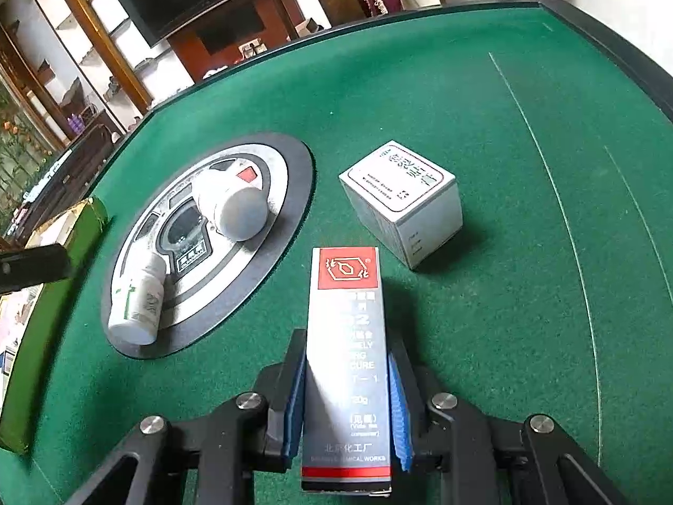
How much distance lies between the small box at (403, 198) and the tall box at (348, 362), point to point?
A. 12.6 centimeters
B. 4.0 centimeters
C. 22.3 centimeters
D. 7.1 centimeters
-> D
narrower than 7 centimeters, the tall box at (348, 362)?
A. Yes
B. No
-> A
the small box at (403, 198) or the round panel at (292, 192) nearer to camera
A. the small box
B. the round panel
-> A
